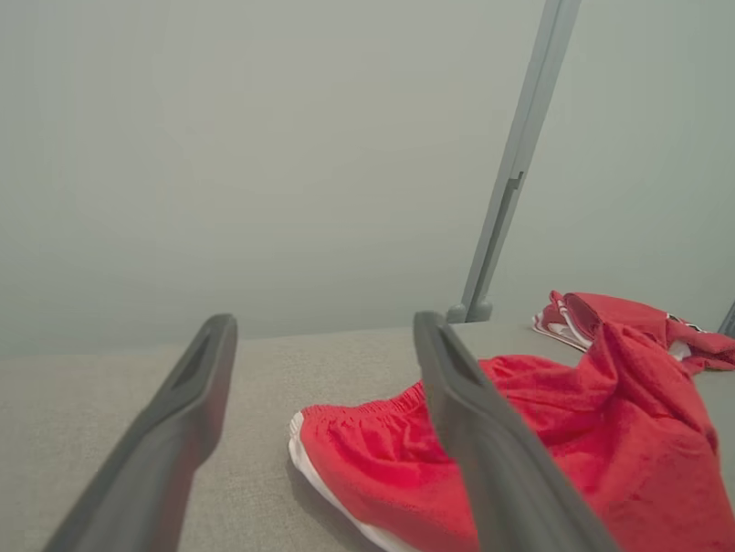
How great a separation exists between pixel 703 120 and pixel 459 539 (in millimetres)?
1104

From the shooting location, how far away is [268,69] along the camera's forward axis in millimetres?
603

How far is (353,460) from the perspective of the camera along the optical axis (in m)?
0.254

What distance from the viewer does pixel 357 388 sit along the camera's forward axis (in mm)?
374

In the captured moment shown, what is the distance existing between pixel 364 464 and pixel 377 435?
0.091 feet

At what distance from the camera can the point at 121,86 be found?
53.9 centimetres

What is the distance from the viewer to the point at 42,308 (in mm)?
603

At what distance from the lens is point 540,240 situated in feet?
3.068

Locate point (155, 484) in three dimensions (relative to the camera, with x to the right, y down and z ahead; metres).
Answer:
(-0.031, 0.031, 0.062)

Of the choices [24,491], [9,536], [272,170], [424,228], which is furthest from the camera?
[424,228]

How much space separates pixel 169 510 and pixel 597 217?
1.052 m

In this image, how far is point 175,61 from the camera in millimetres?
553

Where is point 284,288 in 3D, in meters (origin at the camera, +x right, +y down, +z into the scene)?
(-0.140, 0.022, 0.747)

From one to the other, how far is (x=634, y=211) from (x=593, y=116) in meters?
0.271

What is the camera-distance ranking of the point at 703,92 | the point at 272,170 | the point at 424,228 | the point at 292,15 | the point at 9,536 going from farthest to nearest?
the point at 703,92
the point at 424,228
the point at 272,170
the point at 292,15
the point at 9,536

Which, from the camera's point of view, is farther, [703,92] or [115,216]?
[703,92]

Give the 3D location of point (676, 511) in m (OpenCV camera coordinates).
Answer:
(0.153, 0.116, 0.223)

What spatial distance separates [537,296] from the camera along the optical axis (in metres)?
1.003

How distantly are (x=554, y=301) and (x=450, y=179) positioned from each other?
0.315m

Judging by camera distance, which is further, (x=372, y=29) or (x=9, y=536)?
(x=372, y=29)

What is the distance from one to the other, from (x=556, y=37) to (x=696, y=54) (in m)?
0.348

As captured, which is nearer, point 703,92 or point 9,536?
point 9,536

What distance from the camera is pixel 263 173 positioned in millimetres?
656
